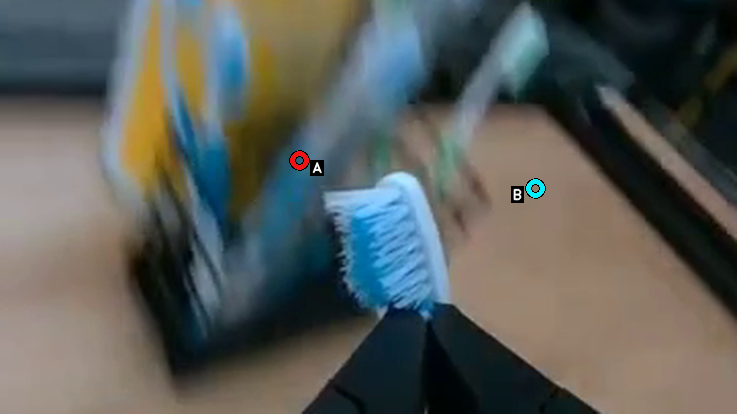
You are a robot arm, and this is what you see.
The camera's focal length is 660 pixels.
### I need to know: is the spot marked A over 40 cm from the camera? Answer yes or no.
No

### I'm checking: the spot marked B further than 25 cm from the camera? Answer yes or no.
Yes

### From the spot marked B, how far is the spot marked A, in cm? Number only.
36.0

